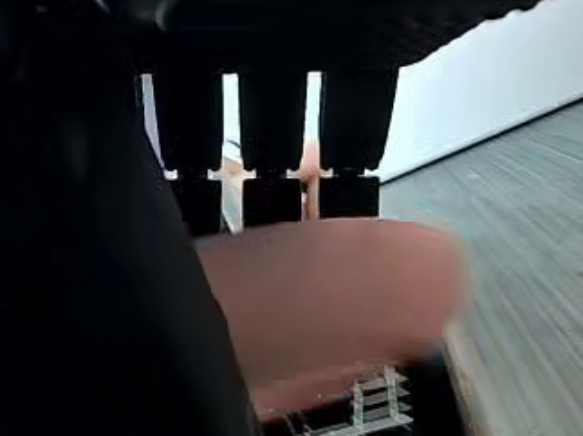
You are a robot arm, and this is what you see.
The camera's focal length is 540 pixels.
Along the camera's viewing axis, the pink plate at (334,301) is 0.10 m out.
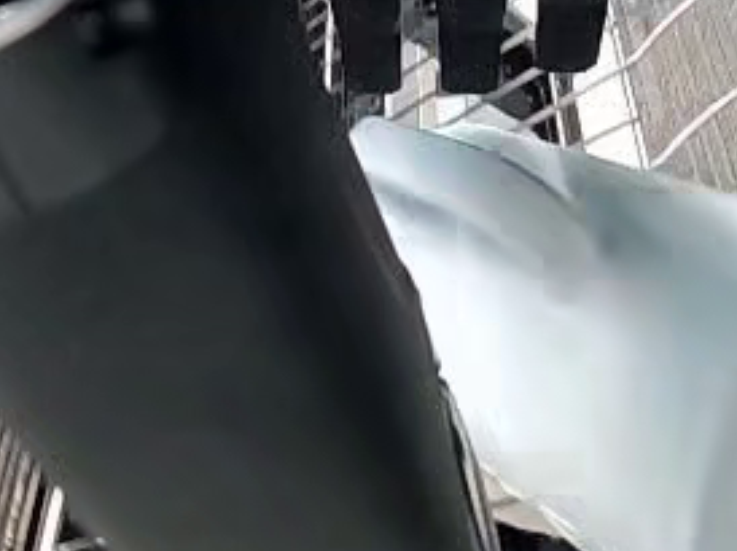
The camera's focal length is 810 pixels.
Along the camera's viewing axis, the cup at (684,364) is 0.11 m out.
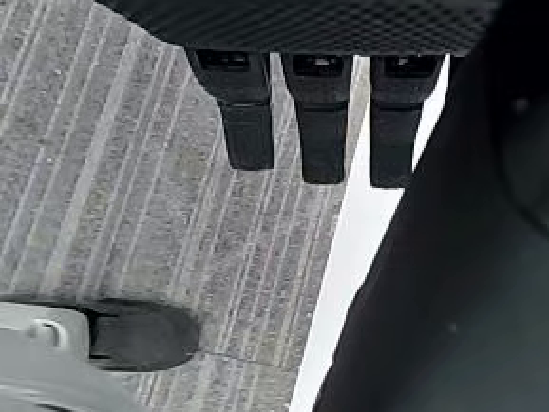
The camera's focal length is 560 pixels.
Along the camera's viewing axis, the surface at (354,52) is 0.09 m out.
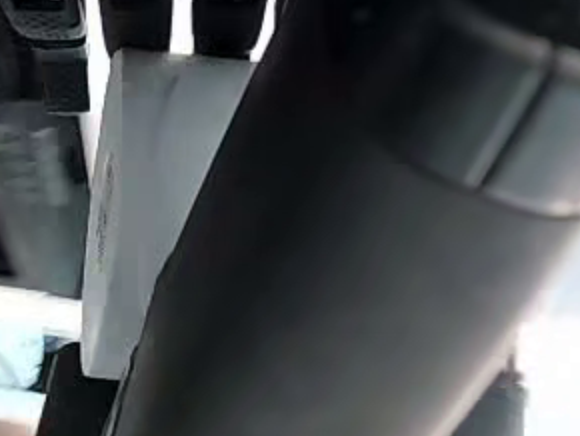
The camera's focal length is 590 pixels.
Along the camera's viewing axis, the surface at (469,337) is 0.06 m out.
